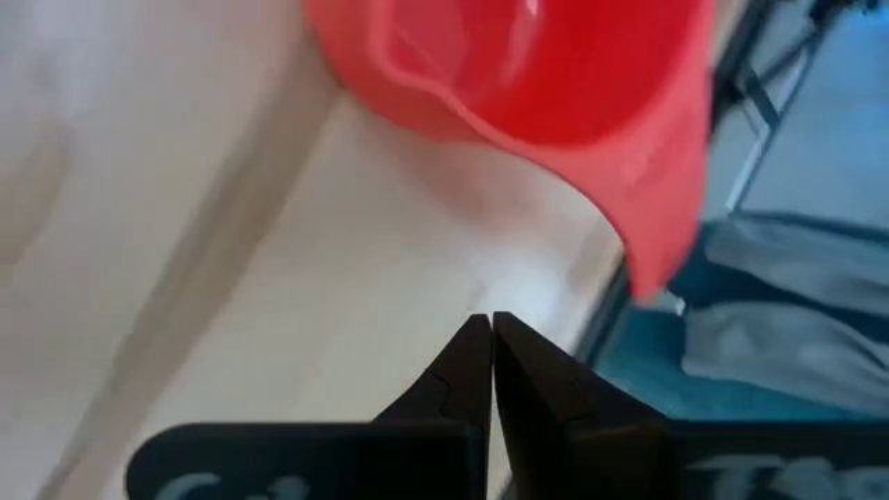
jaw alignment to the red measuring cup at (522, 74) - right by 11 millimetres; up by 60 millimetres
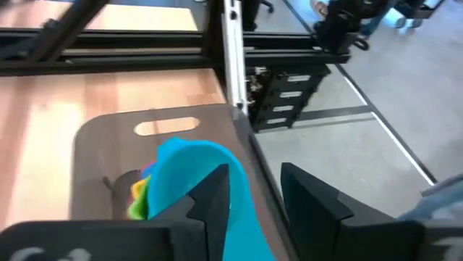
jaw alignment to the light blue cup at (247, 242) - left by 1 millimetre; down by 74 millimetres
